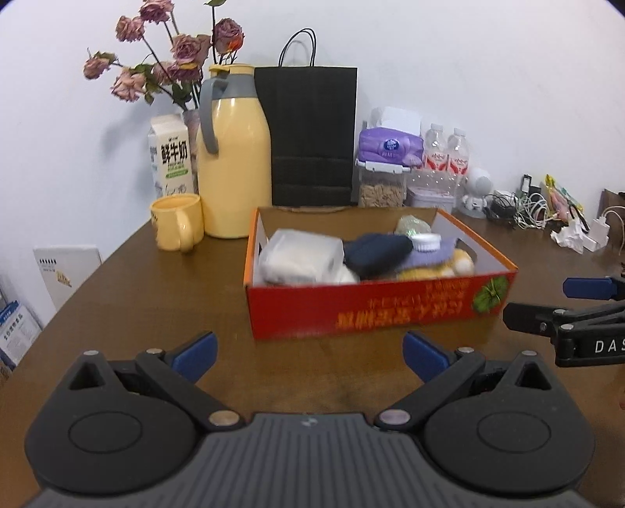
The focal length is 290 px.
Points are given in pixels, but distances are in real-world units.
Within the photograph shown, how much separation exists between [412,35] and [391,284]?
663 mm

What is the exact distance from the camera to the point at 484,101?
23.72 inches

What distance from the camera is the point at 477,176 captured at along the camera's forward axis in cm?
65.1

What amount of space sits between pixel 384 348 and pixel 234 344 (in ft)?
0.52

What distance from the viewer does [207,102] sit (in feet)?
1.22

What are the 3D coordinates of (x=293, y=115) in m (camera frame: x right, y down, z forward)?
(-0.035, -0.302, 0.553)

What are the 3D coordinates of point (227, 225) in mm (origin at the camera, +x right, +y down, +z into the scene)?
(-148, -63, 502)

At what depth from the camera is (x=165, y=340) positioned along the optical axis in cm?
28.6

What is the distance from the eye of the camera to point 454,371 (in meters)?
0.08

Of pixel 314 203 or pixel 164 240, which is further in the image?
pixel 314 203

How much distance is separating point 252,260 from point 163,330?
135mm

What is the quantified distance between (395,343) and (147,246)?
453 mm

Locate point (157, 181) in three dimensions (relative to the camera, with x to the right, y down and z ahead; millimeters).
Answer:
(-326, -169, 545)

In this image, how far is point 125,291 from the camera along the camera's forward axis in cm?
36.1

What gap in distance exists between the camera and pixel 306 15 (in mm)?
515

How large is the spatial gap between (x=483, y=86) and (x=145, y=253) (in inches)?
35.32

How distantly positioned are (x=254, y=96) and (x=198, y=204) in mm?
216

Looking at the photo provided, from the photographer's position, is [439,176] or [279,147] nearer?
[279,147]

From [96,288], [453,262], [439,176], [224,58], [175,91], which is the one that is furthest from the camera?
[439,176]

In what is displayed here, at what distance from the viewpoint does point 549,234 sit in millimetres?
624

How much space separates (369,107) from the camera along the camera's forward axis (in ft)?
2.07

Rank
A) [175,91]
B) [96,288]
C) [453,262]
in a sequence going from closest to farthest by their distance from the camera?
[453,262] < [96,288] < [175,91]

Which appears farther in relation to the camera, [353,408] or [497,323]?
[497,323]
